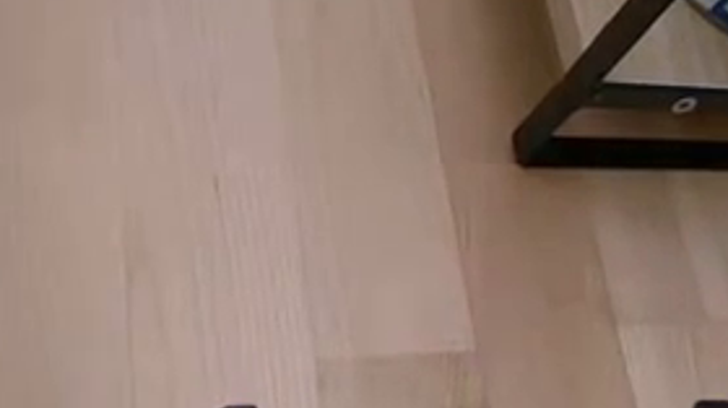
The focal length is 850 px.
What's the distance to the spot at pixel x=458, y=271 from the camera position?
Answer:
Roughly 9.7 in from the viewpoint.
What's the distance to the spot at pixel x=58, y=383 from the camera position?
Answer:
Roughly 8.0 in from the viewpoint.
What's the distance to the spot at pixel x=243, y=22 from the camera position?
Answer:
Roughly 10.5 in from the viewpoint.
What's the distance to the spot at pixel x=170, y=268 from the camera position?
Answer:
Roughly 8.8 in from the viewpoint.
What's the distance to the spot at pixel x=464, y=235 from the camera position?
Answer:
Roughly 9.9 in from the viewpoint.
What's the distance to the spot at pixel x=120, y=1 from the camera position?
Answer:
Roughly 10.2 in from the viewpoint.
